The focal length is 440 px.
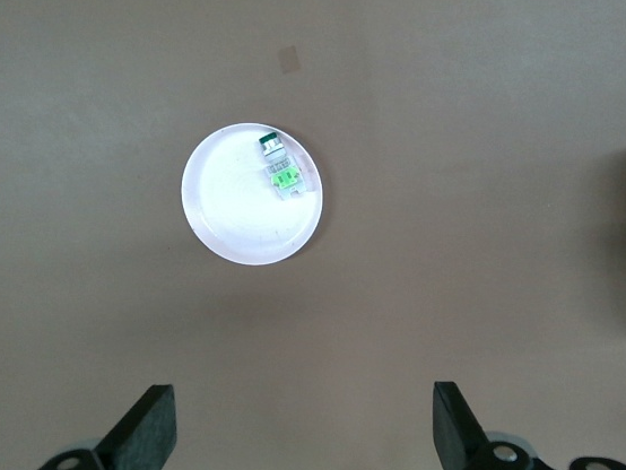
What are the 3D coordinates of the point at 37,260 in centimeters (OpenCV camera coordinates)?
(-39.4, 3.6, 64.5)

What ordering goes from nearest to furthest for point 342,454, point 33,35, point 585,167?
point 585,167 < point 33,35 < point 342,454

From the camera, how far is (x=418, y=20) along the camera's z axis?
1.700 ft

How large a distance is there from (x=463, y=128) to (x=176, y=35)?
14.98 inches

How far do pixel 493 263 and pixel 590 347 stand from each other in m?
0.18

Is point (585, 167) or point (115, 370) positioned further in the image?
point (115, 370)

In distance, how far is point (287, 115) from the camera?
560 millimetres

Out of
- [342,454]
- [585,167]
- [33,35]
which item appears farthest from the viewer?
[342,454]

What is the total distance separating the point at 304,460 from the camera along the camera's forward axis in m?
0.67

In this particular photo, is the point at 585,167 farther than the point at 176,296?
No

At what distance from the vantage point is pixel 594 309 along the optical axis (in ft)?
1.87

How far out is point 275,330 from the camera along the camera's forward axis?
0.63 metres

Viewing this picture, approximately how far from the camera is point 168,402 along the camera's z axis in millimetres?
150

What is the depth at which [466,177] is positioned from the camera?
1.812 feet

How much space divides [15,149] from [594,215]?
0.78m

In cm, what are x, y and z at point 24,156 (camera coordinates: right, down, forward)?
(-39.4, -10.8, 61.3)

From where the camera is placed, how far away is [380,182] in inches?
22.27

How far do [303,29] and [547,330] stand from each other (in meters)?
0.51

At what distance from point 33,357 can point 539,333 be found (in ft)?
2.43

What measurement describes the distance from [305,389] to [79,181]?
431 mm

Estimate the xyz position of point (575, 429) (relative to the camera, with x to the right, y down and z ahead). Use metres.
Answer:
(0.378, 0.280, 0.610)

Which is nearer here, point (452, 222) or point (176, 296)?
point (452, 222)

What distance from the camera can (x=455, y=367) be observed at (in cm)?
61.0
